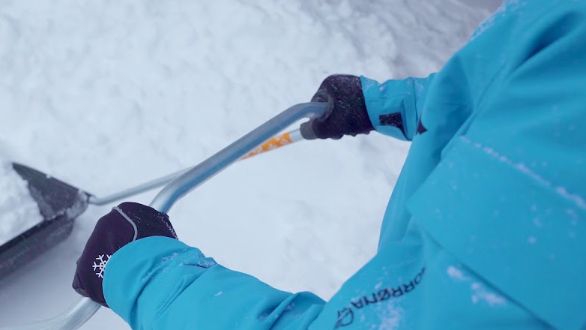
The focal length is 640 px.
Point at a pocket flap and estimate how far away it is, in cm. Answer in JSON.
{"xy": [522, 234], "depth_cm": 40.5}
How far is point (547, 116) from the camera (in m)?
0.403
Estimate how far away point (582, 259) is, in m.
0.394
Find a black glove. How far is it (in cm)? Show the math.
Location: (114, 240)
Edges: (73, 287), (150, 207)
Size in pixels = sqrt((150 - 73)^2 + (287 - 207)^2) = 111 px
Actual size: about 12.0 cm
Distance from the camera = focal length * actual size / size in pixels = 640 * 12.0 / 111 = 69.2 cm
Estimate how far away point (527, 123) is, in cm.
41.0
